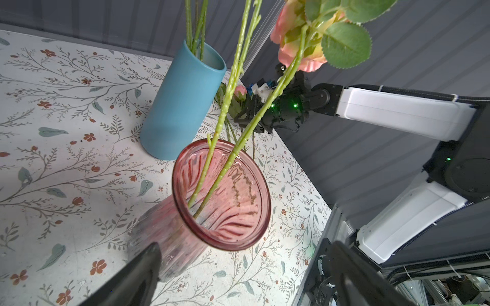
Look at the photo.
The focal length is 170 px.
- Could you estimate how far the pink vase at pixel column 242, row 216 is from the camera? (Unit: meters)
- 0.176 m.
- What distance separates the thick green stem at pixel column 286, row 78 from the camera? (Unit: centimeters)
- 15.8 cm.
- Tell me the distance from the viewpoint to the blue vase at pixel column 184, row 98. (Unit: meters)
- 0.267 m.
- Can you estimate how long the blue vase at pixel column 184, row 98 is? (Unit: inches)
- 8.7 in.
